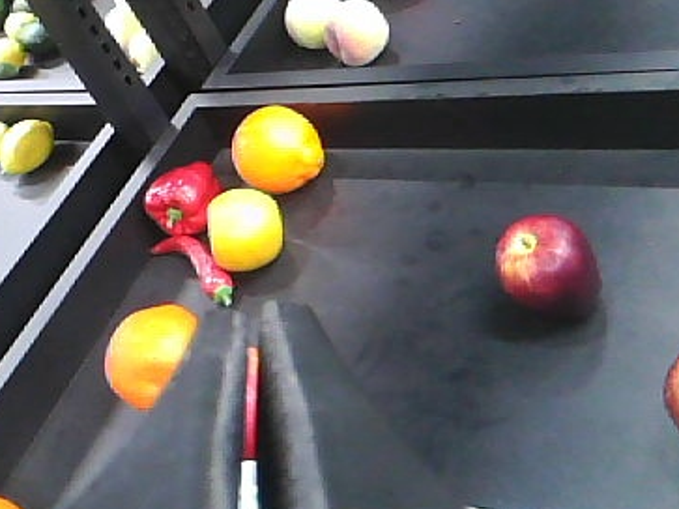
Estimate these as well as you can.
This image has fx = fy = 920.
Q: What's the minimum gripper opening that fits around the dark red apple at column 548, row 272? [millimetres]
A: 75 millimetres
Q: distance from camera to the dark red apple at column 548, row 272? [millimetres]
A: 695 millimetres
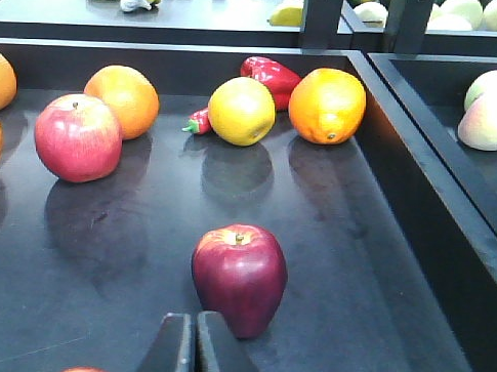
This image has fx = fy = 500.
Q: What's the minimum gripper opening that fits around the bright red apple at column 238, row 260? [millimetres]
A: 70 millimetres
Q: distance from camera to the dark red apple at column 79, row 140? [millimetres]
A: 537 millimetres
